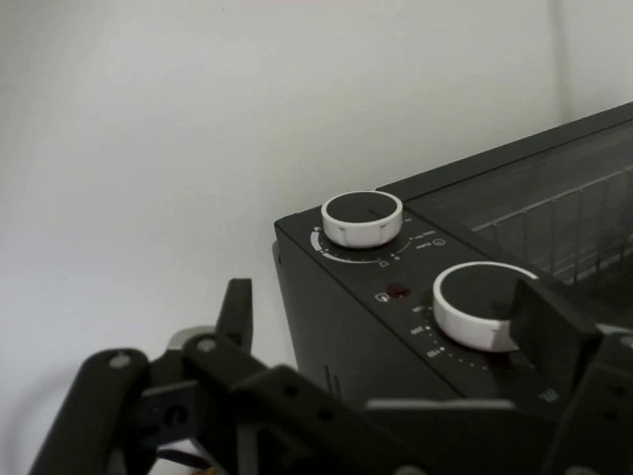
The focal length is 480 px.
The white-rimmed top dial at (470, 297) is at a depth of 18.3 centimetres.
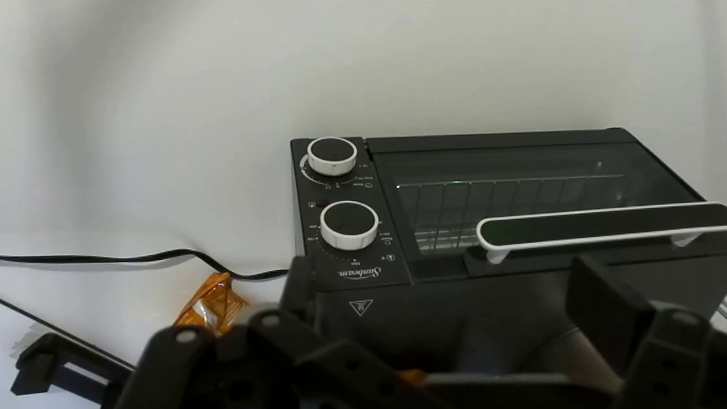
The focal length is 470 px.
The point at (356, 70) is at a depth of 43.3 centimetres.
